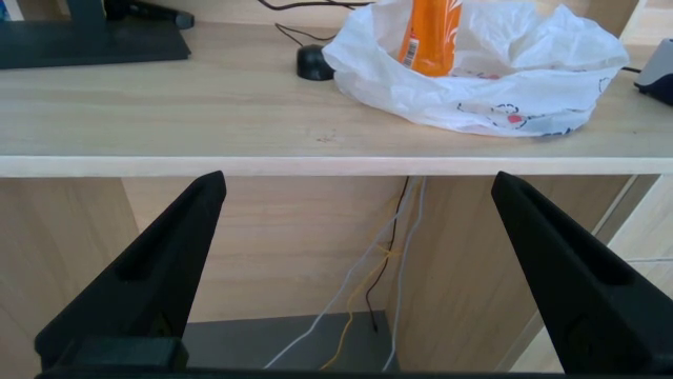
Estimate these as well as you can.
real distance pixel (124, 173) to pixel (596, 228) (m): 0.510
pixel (249, 294) depth from viewpoint (m): 1.134
pixel (240, 157) to pixel (184, 300) depth separation (m): 0.191
